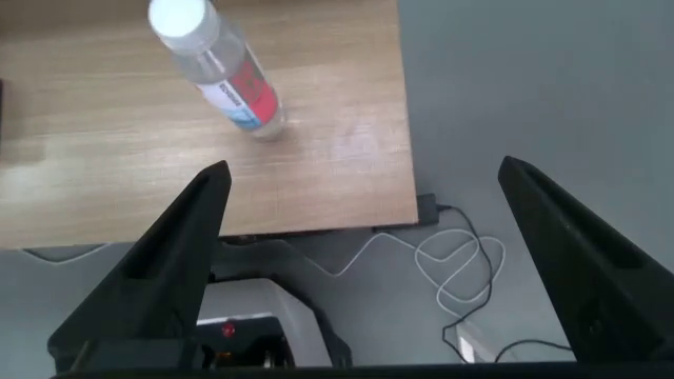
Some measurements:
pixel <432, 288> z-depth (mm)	1073
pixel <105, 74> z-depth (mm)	431
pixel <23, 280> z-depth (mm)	1133
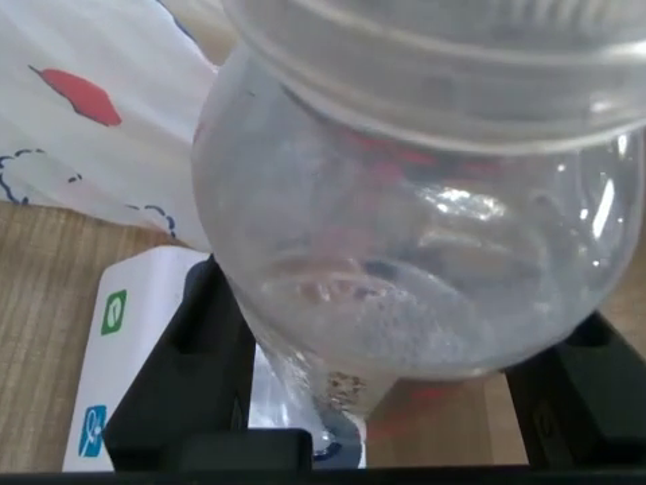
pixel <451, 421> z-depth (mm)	397
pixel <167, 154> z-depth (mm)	163
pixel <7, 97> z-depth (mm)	154
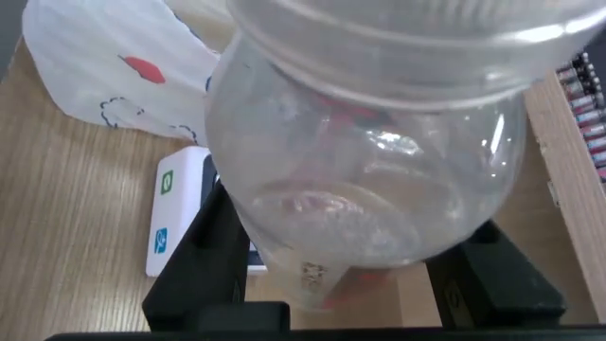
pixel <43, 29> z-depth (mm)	198
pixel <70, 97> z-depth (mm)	219
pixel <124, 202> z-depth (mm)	240
